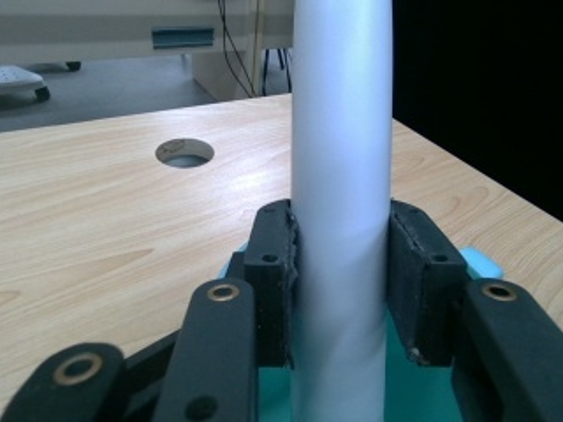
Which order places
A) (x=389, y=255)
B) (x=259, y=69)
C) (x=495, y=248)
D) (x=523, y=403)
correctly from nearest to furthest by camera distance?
(x=523, y=403), (x=389, y=255), (x=495, y=248), (x=259, y=69)

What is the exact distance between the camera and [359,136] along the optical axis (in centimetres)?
8.8

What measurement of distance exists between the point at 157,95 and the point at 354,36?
1.754 meters

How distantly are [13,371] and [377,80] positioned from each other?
200mm

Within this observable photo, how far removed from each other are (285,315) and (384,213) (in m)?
0.035

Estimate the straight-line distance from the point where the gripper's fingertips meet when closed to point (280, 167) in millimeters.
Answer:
228

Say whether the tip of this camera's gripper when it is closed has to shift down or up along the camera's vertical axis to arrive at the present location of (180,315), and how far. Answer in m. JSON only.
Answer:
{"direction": "down", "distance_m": 0.050}

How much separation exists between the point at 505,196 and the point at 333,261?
1.046 feet

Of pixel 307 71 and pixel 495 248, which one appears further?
pixel 495 248

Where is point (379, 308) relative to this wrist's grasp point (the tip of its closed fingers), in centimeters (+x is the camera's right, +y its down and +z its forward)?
(1.0, 1.7, -1.9)

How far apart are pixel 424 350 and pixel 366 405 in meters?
0.027

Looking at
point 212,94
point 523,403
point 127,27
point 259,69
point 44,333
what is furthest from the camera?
point 212,94

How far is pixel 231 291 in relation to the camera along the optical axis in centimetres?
7.2

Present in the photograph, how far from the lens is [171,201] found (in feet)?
0.935

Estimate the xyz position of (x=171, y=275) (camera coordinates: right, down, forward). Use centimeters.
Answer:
(-6.6, 3.9, 23.2)

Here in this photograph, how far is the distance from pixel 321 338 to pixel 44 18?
4.174ft

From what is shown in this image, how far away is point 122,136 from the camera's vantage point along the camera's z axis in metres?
0.348

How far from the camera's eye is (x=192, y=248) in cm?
25.0

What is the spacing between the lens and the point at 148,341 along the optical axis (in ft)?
0.645

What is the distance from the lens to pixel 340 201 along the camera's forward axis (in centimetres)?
8.9

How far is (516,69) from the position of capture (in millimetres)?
581

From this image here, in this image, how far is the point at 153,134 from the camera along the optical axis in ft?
1.168

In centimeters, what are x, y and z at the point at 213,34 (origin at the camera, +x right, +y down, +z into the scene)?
(-22.8, -59.7, 129.5)

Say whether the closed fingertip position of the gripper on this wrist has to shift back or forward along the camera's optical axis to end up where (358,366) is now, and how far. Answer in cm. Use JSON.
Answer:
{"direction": "back", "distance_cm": 2.0}

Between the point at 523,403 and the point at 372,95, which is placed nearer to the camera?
the point at 523,403

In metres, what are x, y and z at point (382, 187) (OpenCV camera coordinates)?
(0.025, -0.006, 0.092)

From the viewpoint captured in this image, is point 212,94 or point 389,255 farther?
point 212,94
